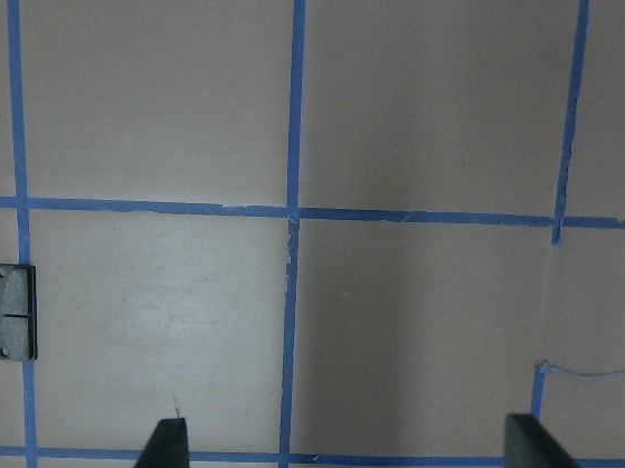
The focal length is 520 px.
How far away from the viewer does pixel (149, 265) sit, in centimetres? 46.9 centimetres.
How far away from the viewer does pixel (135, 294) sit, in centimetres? 47.2 centimetres.
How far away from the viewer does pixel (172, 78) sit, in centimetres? 44.7 centimetres.
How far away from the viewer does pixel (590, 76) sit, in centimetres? 46.1 centimetres.
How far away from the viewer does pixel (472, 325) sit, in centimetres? 48.9 centimetres.
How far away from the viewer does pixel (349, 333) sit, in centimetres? 48.5 centimetres.
